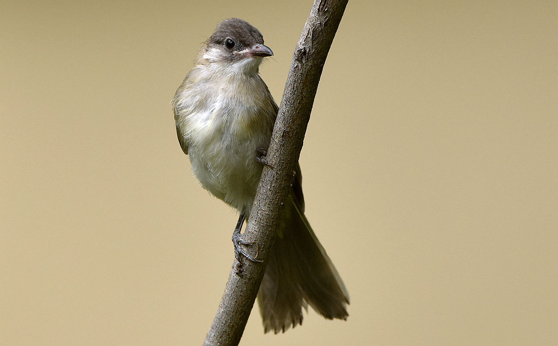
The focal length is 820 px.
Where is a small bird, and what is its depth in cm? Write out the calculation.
Pixel: (236, 167)
Opposite edges: (205, 42), (301, 323)
Size in pixels = √((301 − 205)² + (323 − 42)²) = 297 px
Real size ≈ 15.0 cm
Depth = focal length × real size ÷ size in pixels = 820 × 15.0 ÷ 297 = 41.4 cm
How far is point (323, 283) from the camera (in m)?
0.436
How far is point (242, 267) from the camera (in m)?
0.374
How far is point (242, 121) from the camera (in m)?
0.396
